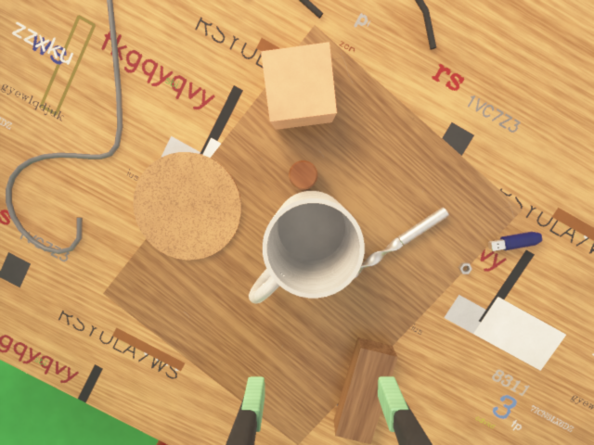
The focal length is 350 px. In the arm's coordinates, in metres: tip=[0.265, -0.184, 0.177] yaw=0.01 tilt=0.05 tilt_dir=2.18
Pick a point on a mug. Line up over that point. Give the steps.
Mug: pixel (309, 248)
Where the gripper would land: (315, 296)
Error right in the picture ≈ -0.003 m
Error up in the picture ≈ 0.014 m
Picture right, in the arm's axes = (cos(yaw), sin(yaw)) = (cos(0.01), sin(0.01)) = (1.000, 0.010)
Picture up, in the arm's axes = (-sin(yaw), cos(yaw)) = (-0.010, 1.000)
Move = error right × picture right + error up × picture up = -0.003 × (1.000, 0.010) + 0.014 × (-0.010, 1.000) = (-0.003, 0.014) m
Goal = tip + move = (0.265, -0.184) + (-0.003, 0.014) = (0.262, -0.170) m
Length of the move = √((-0.003)² + 0.014²) = 0.014 m
Already lined up (within 0.02 m)? 0.014 < 0.02, so yes
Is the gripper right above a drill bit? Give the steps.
Drill bit: pixel (406, 237)
Where the gripper would land: (315, 296)
Error right in the picture ≈ 0.086 m
Error up in the picture ≈ 0.026 m
Picture right, in the arm's axes = (cos(yaw), sin(yaw)) = (cos(0.01), sin(0.01)) = (1.000, 0.010)
Picture up, in the arm's axes = (-sin(yaw), cos(yaw)) = (-0.010, 1.000)
Move = error right × picture right + error up × picture up = 0.086 × (1.000, 0.010) + 0.026 × (-0.010, 1.000) = (0.086, 0.027) m
Goal = tip + move = (0.265, -0.184) + (0.086, 0.027) = (0.351, -0.157) m
Length of the move = √(0.086² + 0.027²) = 0.090 m
Lined up (within 0.02 m)? 0.090 ≥ 0.02, so no
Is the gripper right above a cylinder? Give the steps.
Cylinder: pixel (303, 174)
Where the gripper would land: (315, 296)
Error right in the picture ≈ -0.009 m
Error up in the picture ≈ 0.085 m
Picture right, in the arm's axes = (cos(yaw), sin(yaw)) = (cos(0.01), sin(0.01)) = (1.000, 0.010)
Picture up, in the arm's axes = (-sin(yaw), cos(yaw)) = (-0.010, 1.000)
Move = error right × picture right + error up × picture up = -0.009 × (1.000, 0.010) + 0.085 × (-0.010, 1.000) = (-0.010, 0.085) m
Goal = tip + move = (0.265, -0.184) + (-0.010, 0.085) = (0.255, -0.099) m
Length of the move = √((-0.010)² + 0.085²) = 0.086 m
Lined up (within 0.02 m)? 0.086 ≥ 0.02, so no
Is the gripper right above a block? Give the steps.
Block: pixel (363, 390)
Where the gripper would land: (315, 296)
Error right in the picture ≈ 0.048 m
Error up in the picture ≈ -0.120 m
Picture right, in the arm's axes = (cos(yaw), sin(yaw)) = (cos(0.01), sin(0.01)) = (1.000, 0.010)
Picture up, in the arm's axes = (-sin(yaw), cos(yaw)) = (-0.010, 1.000)
Move = error right × picture right + error up × picture up = 0.048 × (1.000, 0.010) + (-0.120) × (-0.010, 1.000) = (0.049, -0.120) m
Goal = tip + move = (0.265, -0.184) + (0.049, -0.120) = (0.314, -0.304) m
Length of the move = √(0.049² + (-0.120)²) = 0.130 m
Lined up (within 0.02 m)? 0.130 ≥ 0.02, so no
